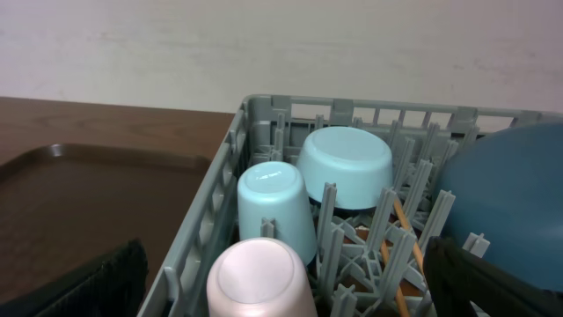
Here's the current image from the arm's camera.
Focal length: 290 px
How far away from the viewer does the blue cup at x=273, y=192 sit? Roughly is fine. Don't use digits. twenty-two centimetres
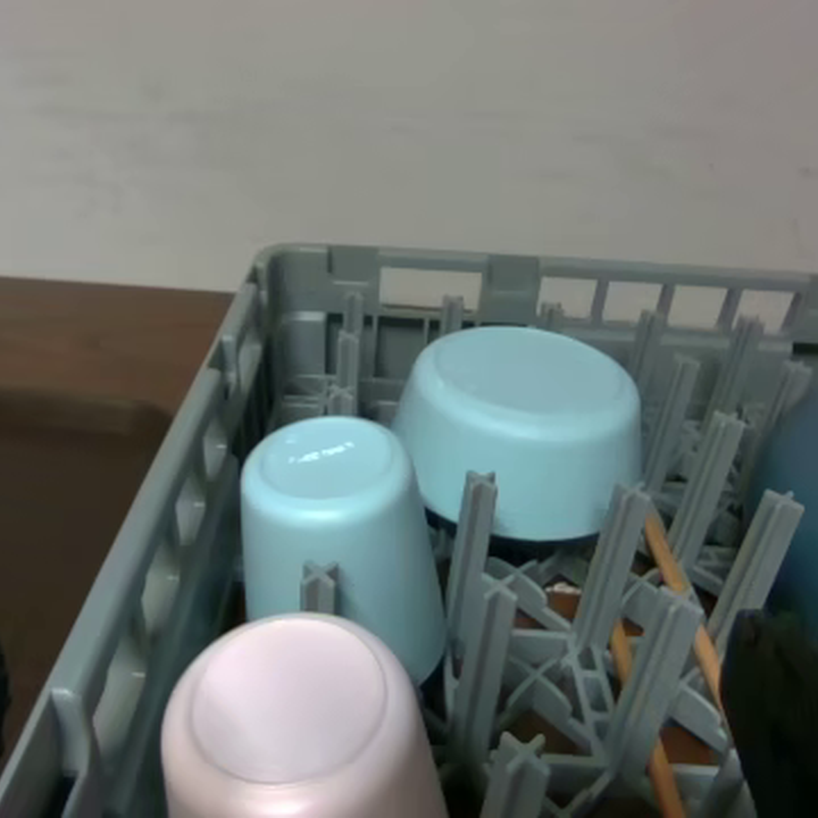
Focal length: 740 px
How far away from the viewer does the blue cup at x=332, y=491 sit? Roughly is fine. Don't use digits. twenty-three centimetres
